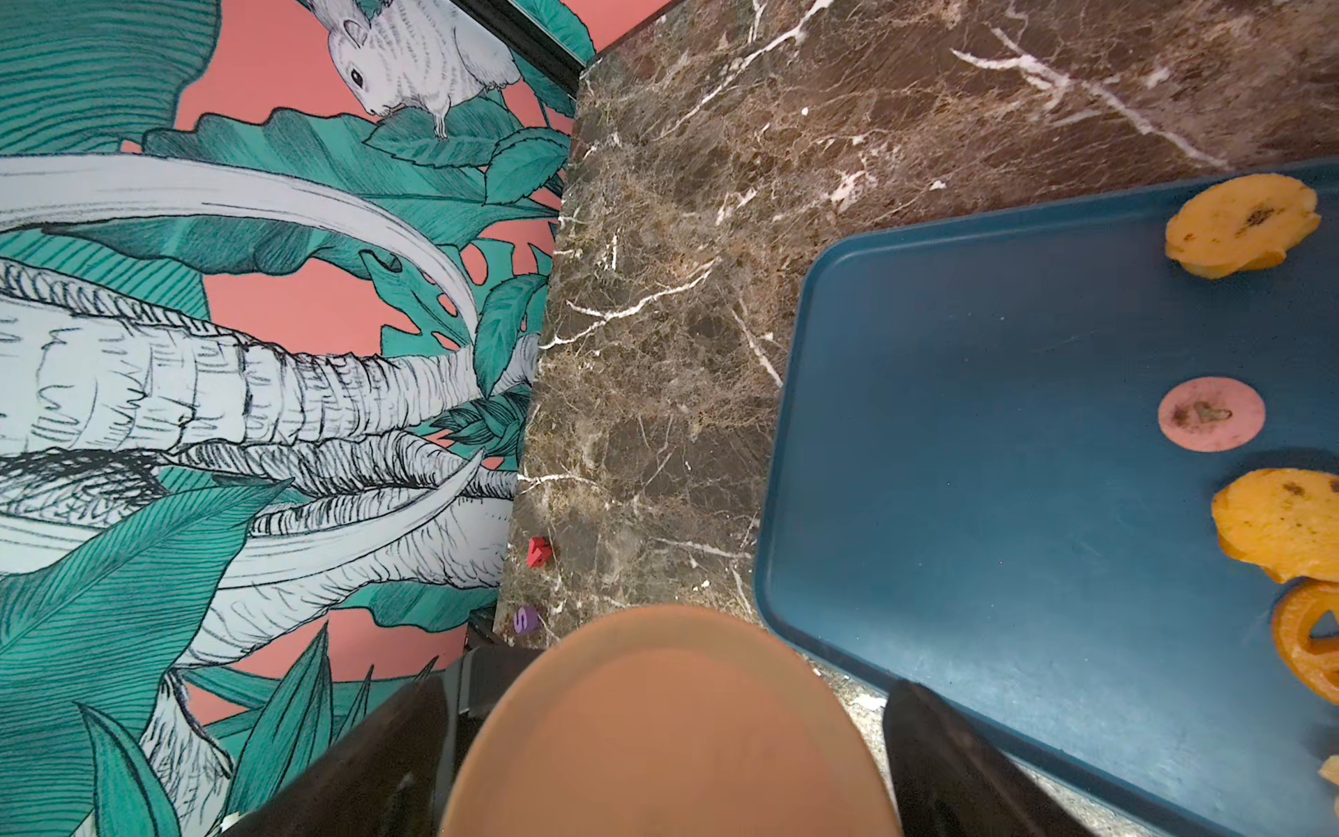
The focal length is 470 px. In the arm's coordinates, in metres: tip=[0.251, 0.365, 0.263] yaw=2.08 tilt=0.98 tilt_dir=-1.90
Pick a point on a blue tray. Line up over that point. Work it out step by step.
Blue tray: pixel (987, 542)
Where the gripper would land: (968, 596)
Gap right in the image ≈ 0.013 m
Gap up in the image ≈ 0.028 m
Image right, in the arm's axes = (cos(yaw), sin(yaw)) = (cos(2.08), sin(2.08)) = (-0.487, 0.873)
Image up, in the arm's axes = (-sin(yaw), cos(yaw)) = (-0.873, -0.487)
Move = gap right × image right + gap up × image up = 0.013 × (-0.487, 0.873) + 0.028 × (-0.873, -0.487) = (-0.031, -0.002) m
Target = tip + move = (0.251, 0.365) + (-0.031, -0.002) = (0.220, 0.363) m
Distance to move = √((-0.031)² + (-0.002)²) = 0.031 m
Lined up before the move (within 0.02 m)? 0.031 ≥ 0.02, so no
